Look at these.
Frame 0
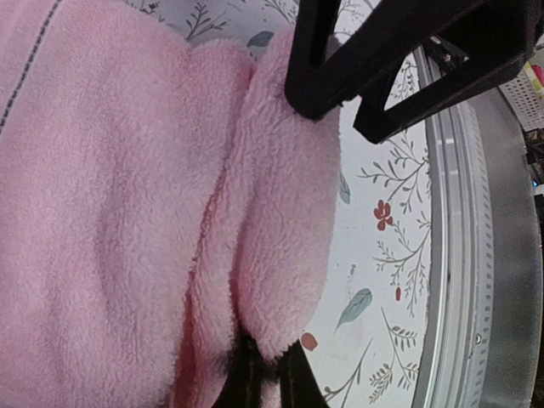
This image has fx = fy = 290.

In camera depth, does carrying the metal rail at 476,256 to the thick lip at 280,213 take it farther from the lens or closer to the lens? closer
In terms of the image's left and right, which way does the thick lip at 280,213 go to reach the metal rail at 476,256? right
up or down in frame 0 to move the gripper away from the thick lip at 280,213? down
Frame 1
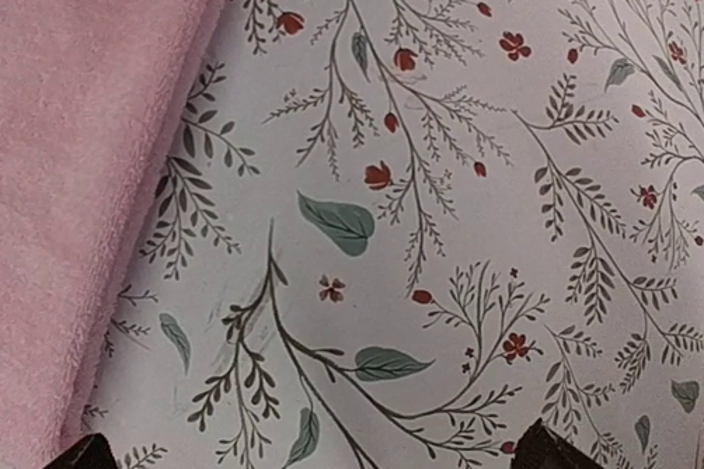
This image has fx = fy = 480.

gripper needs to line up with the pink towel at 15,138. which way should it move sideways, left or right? left
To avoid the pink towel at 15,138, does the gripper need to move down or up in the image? down
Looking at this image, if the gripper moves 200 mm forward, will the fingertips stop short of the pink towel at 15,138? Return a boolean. false
